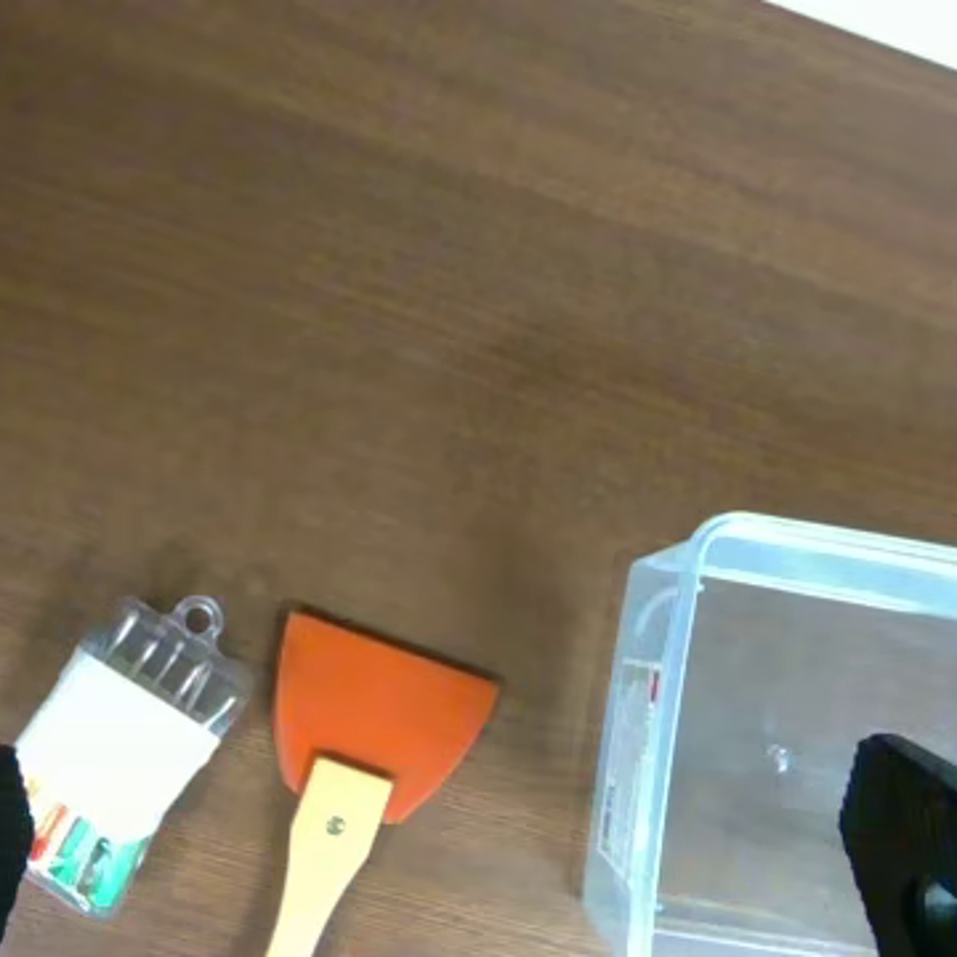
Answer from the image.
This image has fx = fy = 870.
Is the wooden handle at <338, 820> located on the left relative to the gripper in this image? Yep
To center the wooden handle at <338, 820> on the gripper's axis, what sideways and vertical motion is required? Left 4.3 centimeters; down 20.9 centimeters
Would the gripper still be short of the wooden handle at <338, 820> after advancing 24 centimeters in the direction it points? Nope
